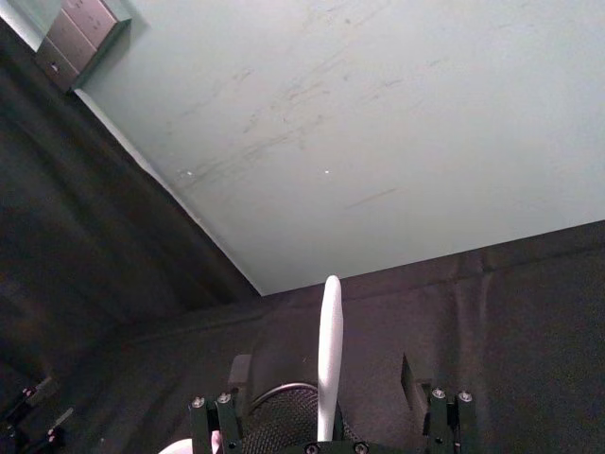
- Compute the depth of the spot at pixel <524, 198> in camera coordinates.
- The depth of the spot at pixel <524, 198> is 66.4 cm.
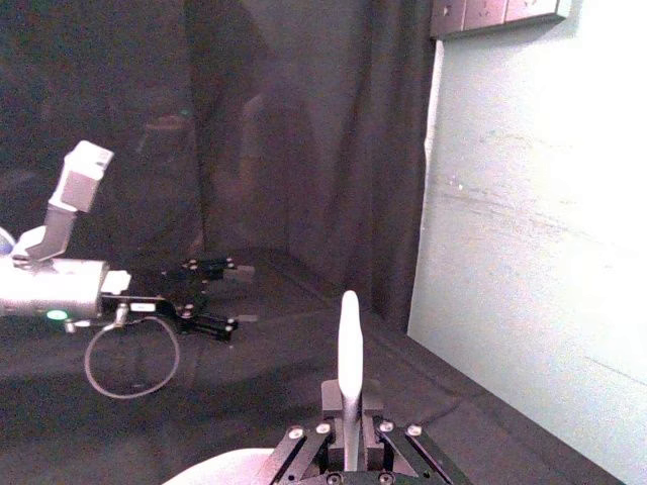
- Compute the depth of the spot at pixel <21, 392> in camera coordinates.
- The depth of the spot at pixel <21, 392> is 41.4 cm.
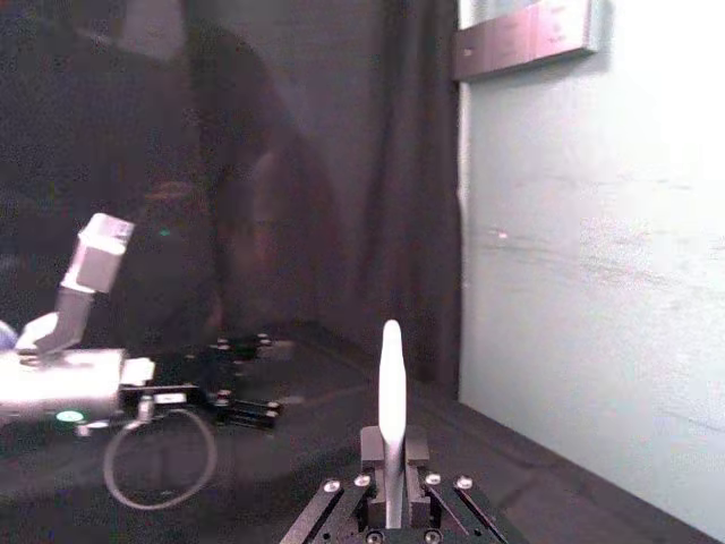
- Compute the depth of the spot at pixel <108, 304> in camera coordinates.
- The depth of the spot at pixel <108, 304> is 77.7 cm.
